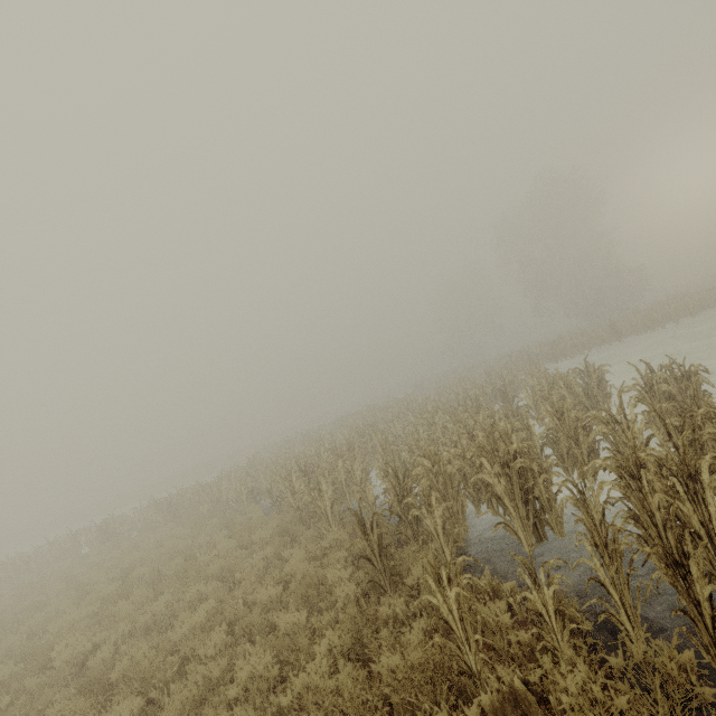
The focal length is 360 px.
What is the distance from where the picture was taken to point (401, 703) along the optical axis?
3.66 meters

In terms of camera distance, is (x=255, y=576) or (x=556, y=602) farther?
(x=255, y=576)

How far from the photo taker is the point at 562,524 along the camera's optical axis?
6086 millimetres

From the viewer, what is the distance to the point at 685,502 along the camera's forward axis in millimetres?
3787

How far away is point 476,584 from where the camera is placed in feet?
15.8

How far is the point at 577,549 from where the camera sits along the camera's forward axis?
18.7 feet

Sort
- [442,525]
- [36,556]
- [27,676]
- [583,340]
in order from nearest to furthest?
[442,525], [27,676], [36,556], [583,340]

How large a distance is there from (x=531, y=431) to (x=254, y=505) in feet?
38.5

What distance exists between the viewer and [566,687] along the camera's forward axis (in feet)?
10.7

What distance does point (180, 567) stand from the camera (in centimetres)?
1104

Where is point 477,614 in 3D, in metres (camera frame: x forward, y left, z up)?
(4.25, -1.41, -3.05)

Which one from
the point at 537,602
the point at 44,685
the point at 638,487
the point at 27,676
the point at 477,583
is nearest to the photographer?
the point at 537,602

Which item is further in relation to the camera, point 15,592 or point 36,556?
point 36,556

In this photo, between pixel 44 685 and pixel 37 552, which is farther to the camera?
pixel 37 552

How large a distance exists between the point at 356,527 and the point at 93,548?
21613 mm

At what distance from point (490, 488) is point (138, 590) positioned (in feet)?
33.5

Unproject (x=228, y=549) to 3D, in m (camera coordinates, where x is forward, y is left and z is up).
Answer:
(11.34, 4.09, -6.08)

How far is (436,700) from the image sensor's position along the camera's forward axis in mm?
3760

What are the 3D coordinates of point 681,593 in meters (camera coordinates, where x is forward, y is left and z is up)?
(3.10, -2.80, -2.04)

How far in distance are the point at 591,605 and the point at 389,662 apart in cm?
264

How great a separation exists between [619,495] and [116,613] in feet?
38.1

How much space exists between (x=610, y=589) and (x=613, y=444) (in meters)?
3.91

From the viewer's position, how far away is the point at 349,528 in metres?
8.92
